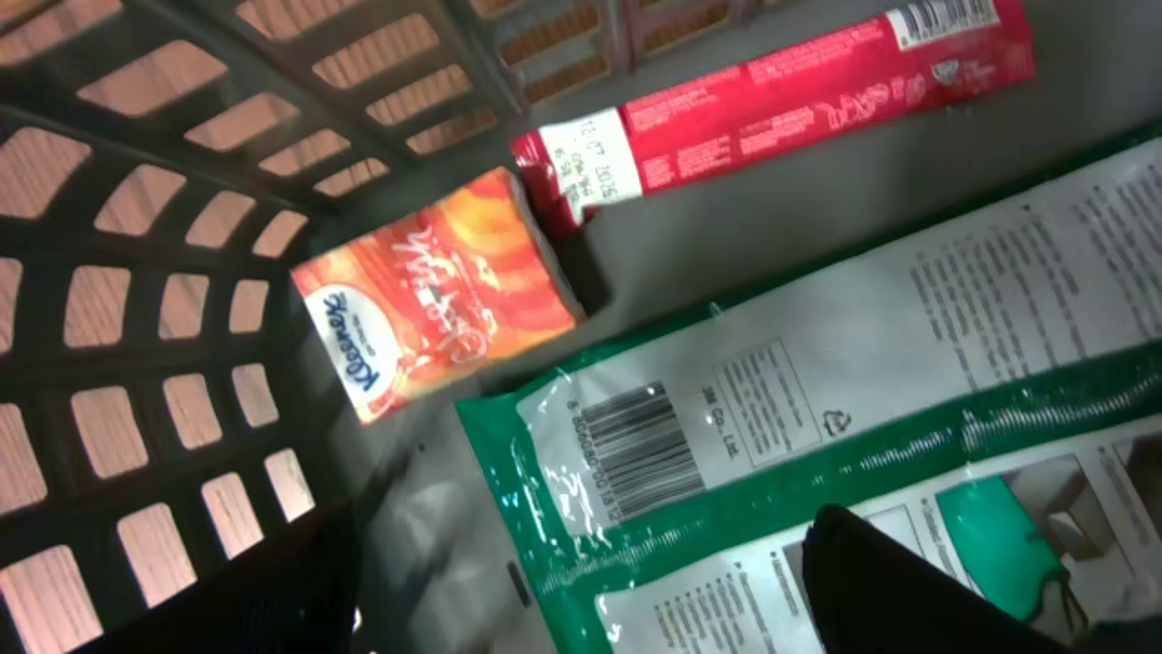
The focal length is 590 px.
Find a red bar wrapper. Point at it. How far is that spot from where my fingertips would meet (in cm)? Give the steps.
Where the fingertips would meet: pixel (579, 536), depth ~ 9.5 cm
Red bar wrapper: pixel (941, 51), depth ~ 17.1 cm
Ahead = object depth - fingertip depth = 17.1 - 9.5 = 7.6 cm
Right of the fingertips ~ 10.5 cm
Down from the fingertips ~ -11.5 cm
Distance = sqrt(ahead**2 + right**2 + down**2) = sqrt(7.6**2 + 10.5**2 + (-11.5)**2) = 17.3 cm
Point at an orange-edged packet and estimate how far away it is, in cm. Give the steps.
Pixel: (438, 297)
Edges: (327, 350), (543, 244)
Span in pixels = sqrt((543 - 327)**2 + (350 - 244)**2) = 241 px
Physical span ~ 7.1 cm
Distance = focal length * physical span / span in pixels = 590 * 7.1 / 241 = 17.4 cm
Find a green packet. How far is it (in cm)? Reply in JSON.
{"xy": [901, 389], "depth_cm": 17.3}
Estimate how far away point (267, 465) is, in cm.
17.6
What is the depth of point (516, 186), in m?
0.17
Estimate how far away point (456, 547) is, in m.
0.20
